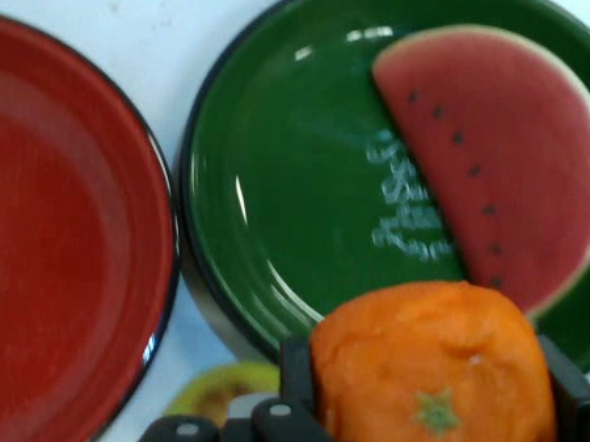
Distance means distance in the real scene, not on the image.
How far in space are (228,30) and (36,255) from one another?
0.150 meters

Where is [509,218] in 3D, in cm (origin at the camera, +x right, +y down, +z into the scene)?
(9.6, -0.1, 35.9)

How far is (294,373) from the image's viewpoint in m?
0.161

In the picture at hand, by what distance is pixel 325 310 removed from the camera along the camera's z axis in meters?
0.365

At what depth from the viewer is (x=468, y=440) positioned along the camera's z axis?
5.84 inches

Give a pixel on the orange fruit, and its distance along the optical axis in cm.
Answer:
[434, 390], 15.3 cm

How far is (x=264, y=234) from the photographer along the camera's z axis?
373mm

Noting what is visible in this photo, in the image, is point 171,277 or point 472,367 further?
point 171,277

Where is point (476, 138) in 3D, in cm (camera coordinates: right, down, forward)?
(8.3, -3.8, 36.8)

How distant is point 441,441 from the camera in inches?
5.84

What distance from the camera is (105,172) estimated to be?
36.5 centimetres

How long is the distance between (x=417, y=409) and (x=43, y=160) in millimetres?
272

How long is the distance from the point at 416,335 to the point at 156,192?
0.208 meters

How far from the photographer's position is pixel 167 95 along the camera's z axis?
39.6 centimetres

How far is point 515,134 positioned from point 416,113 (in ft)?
0.162

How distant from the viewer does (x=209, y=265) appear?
339mm

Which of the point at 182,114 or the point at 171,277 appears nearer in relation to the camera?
the point at 171,277

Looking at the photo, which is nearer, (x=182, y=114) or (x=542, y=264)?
(x=542, y=264)
